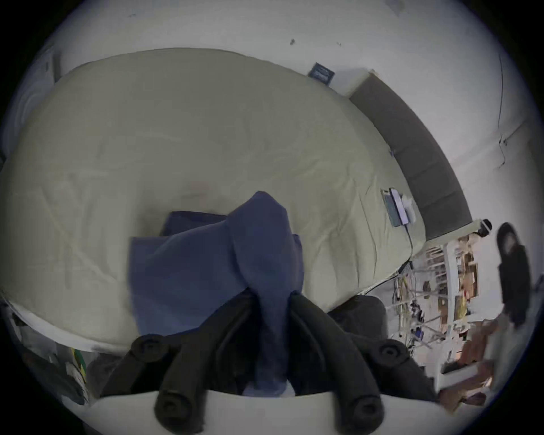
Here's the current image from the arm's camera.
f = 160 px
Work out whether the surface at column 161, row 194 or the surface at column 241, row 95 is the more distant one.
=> I think the surface at column 241, row 95.
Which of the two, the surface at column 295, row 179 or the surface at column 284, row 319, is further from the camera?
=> Farther: the surface at column 295, row 179
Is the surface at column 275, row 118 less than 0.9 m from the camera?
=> yes
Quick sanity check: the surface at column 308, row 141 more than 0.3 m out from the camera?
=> yes
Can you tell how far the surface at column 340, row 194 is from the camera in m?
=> I'd say 0.362 m.
